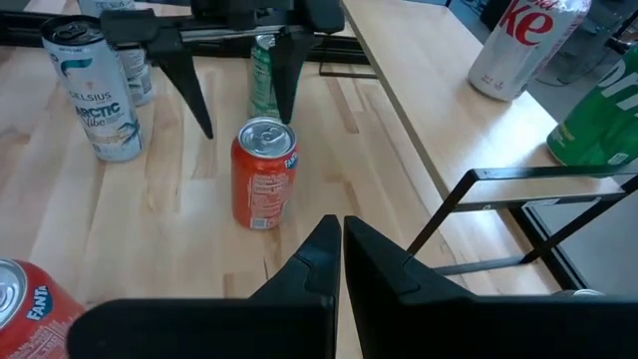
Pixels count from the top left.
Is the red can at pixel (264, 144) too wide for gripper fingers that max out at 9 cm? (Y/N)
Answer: N
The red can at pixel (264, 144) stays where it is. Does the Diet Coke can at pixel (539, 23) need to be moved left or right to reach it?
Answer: left
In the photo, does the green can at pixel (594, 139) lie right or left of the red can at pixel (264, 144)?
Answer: right
